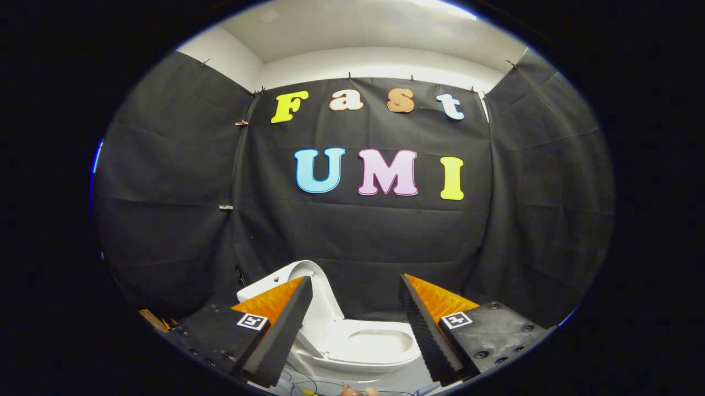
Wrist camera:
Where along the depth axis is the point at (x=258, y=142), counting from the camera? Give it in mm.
about 1064 millimetres
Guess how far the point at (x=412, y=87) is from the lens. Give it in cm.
about 105.6 centimetres
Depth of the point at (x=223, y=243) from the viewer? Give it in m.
about 0.914 metres
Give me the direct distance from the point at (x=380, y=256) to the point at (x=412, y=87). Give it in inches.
about 55.0 inches
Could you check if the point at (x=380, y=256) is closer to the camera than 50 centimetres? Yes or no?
no
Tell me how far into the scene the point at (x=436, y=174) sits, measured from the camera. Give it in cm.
about 98.3 centimetres
